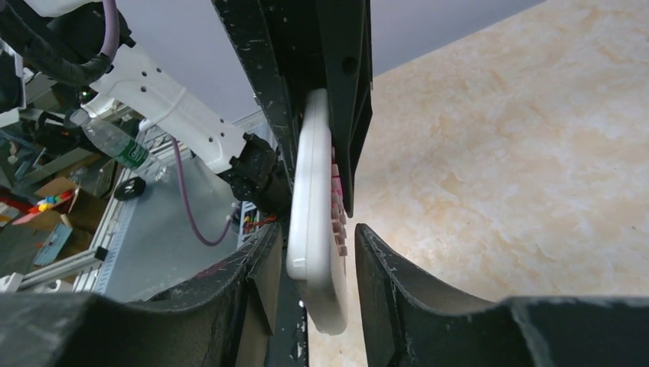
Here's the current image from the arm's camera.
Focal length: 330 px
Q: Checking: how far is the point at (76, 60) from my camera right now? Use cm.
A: 36.1 cm.
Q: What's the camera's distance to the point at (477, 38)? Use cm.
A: 62.8 cm.
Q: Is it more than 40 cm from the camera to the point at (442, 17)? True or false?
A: True.
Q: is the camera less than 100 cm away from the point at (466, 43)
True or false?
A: True.
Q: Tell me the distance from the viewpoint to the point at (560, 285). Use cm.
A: 35.0 cm.
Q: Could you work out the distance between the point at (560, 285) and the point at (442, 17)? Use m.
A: 0.554 m.
